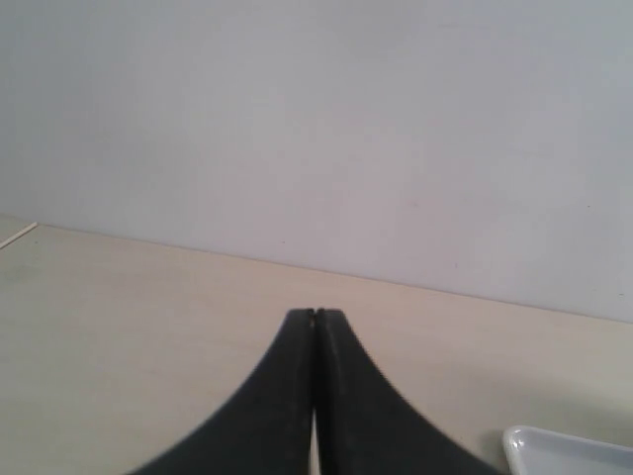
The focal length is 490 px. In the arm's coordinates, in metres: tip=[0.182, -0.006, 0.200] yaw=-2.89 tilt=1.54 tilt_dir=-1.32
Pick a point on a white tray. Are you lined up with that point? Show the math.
White tray: at (570, 449)
Where the gripper would land if lowered vertically: below the image
Gap right in the image ≈ 0.273 m
Gap up in the image ≈ 0.233 m
Image right, in the arm's axes = (cos(yaw), sin(yaw)) = (cos(-2.89), sin(-2.89)) = (-0.969, -0.249)
Image up, in the arm's axes = (-sin(yaw), cos(yaw)) = (0.249, -0.969)
Move = gap right × image right + gap up × image up = 0.273 × (-0.969, -0.249) + 0.233 × (0.249, -0.969) = (-0.207, -0.294) m
Goal = tip + move = (0.182, -0.006) + (-0.207, -0.294) = (-0.025, -0.300) m
Distance to move = √((-0.207)² + (-0.294)²) = 0.360 m
Lined up (within 0.02 m)? 0.360 ≥ 0.02, so no
